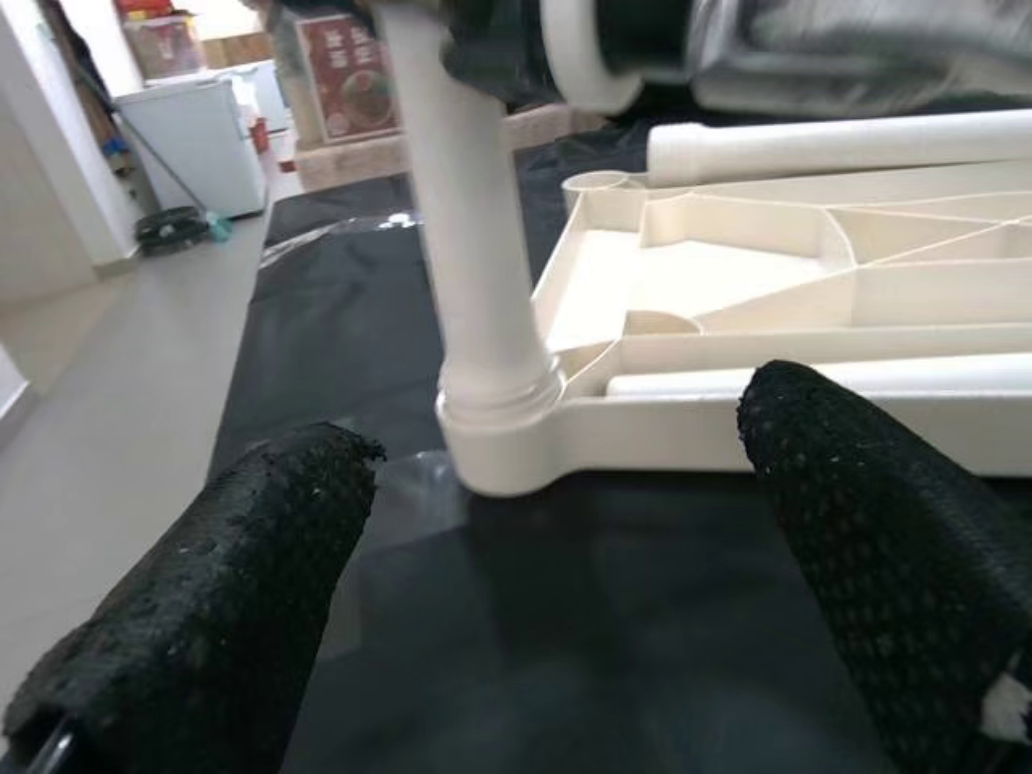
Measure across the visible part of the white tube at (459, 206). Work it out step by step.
True span ≈ 3.2 cm
Edge pixels: (423, 213), (516, 197)
Span in pixels = √((516 − 423)² + (213 − 197)²) = 94 px
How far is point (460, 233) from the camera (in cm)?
22.6
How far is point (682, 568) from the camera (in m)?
0.237
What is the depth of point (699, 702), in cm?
19.5
